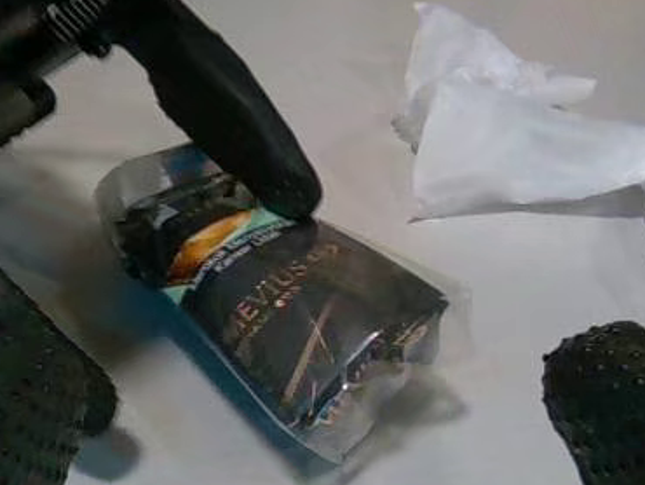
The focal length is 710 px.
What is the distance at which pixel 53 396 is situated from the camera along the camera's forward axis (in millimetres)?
82

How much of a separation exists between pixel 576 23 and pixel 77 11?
37.0cm

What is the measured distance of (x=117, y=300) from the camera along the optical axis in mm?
197

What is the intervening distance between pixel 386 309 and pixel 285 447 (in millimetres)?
40

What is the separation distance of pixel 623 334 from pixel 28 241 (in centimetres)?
18.1

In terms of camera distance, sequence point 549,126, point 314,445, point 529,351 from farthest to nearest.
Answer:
point 549,126 > point 529,351 > point 314,445

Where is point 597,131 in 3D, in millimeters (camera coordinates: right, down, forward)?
(95, -38, 256)

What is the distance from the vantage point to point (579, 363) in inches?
3.64

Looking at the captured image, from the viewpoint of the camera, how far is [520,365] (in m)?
0.19

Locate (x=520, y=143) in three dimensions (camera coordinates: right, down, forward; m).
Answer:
(0.068, -0.034, 0.253)

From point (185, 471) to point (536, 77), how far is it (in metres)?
0.24

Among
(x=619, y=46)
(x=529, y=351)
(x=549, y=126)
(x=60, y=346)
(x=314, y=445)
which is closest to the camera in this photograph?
(x=60, y=346)

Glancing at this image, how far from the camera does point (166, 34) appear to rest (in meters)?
0.17

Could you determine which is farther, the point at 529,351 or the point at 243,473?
the point at 529,351

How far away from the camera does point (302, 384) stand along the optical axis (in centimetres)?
14.3

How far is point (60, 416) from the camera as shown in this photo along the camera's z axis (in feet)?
0.28

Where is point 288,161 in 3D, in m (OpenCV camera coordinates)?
(-0.009, -0.019, 0.171)

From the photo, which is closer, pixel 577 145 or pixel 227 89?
pixel 227 89

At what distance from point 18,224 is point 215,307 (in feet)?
0.33

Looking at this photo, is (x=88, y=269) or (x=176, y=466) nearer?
(x=176, y=466)

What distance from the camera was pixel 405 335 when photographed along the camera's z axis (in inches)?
5.98

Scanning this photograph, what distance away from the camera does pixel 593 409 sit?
8.9cm

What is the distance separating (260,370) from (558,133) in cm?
15.5
